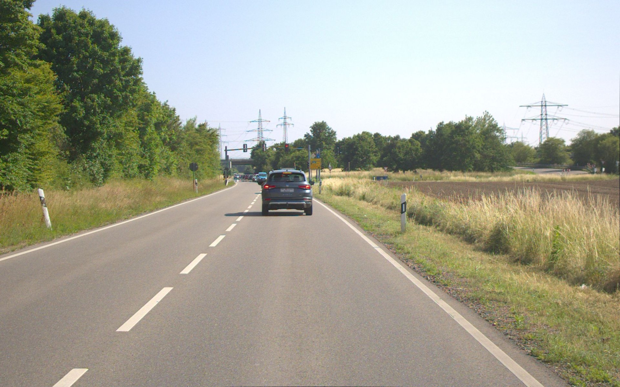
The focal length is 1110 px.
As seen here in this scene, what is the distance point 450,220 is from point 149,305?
70.5 feet

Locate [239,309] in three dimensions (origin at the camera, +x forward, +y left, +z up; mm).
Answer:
(12096, 752, -1305)

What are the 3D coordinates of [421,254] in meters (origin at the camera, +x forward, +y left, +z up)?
(19.60, -2.02, -1.15)

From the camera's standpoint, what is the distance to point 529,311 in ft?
40.4

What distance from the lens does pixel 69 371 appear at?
8.31 m

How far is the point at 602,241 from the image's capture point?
53.6 ft

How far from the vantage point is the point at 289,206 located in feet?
124

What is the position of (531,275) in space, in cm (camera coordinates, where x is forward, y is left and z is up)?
(1726, -348, -133)

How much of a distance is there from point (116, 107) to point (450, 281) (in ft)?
129

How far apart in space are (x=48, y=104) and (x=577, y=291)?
943 inches

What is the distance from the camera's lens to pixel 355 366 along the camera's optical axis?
28.2ft

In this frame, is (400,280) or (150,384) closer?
(150,384)

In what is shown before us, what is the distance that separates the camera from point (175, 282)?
1493 centimetres

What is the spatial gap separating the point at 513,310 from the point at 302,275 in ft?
14.3

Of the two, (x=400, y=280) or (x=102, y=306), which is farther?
(x=400, y=280)

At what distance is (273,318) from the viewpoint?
449 inches

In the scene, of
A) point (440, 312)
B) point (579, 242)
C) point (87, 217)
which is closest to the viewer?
point (440, 312)

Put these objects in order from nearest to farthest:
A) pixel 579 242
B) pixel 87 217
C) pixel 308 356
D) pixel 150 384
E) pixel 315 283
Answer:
pixel 150 384 < pixel 308 356 < pixel 315 283 < pixel 579 242 < pixel 87 217

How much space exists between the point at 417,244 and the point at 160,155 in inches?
2145

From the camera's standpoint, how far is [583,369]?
8532 millimetres

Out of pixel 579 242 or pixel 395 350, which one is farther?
pixel 579 242

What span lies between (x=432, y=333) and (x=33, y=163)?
2742cm

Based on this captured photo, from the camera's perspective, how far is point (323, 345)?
31.6 ft
